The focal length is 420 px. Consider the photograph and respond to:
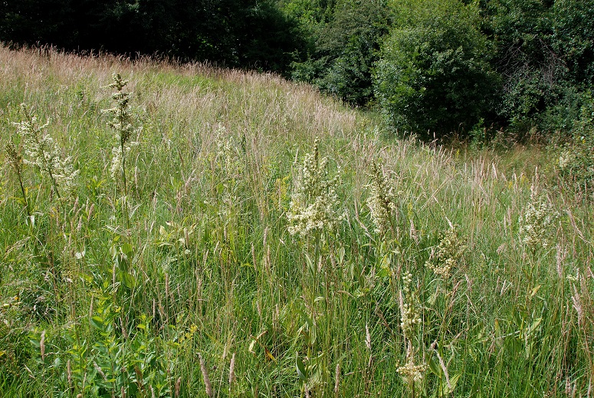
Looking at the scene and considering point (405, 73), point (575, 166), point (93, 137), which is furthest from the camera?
point (405, 73)

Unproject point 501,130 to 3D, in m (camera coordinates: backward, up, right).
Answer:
(-12.32, 2.01, 6.04)

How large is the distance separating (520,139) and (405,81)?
12.7ft

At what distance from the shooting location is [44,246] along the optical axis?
88.7 inches

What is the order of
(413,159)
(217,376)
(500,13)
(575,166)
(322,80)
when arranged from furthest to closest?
(322,80) → (500,13) → (575,166) → (413,159) → (217,376)

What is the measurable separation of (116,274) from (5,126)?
9.25 feet

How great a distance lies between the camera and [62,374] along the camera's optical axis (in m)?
1.52

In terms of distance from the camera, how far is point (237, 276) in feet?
7.34

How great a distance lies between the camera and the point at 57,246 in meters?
2.21

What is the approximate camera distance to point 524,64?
1316cm

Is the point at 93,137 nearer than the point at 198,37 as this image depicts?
Yes

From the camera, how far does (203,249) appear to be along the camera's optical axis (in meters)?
2.27

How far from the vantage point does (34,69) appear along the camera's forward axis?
653 cm

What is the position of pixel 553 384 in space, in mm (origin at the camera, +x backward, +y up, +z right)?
(-1729, -768, 1063)

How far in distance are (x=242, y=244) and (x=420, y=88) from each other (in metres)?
9.12

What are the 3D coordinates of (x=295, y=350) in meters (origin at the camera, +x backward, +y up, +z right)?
(-1.85, -0.67, -0.01)

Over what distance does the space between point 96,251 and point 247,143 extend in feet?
5.56

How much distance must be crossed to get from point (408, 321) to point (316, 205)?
537 mm

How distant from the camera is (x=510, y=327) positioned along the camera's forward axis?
191 centimetres

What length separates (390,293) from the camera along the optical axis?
220cm

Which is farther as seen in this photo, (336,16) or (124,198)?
(336,16)

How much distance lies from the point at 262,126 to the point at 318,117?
55.7 inches
